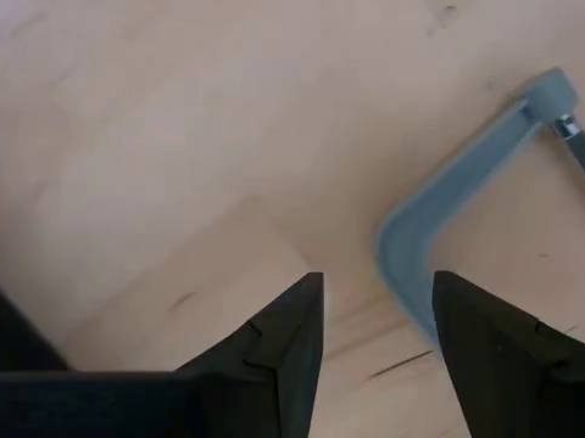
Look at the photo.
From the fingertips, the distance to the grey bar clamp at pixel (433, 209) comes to 3 cm.
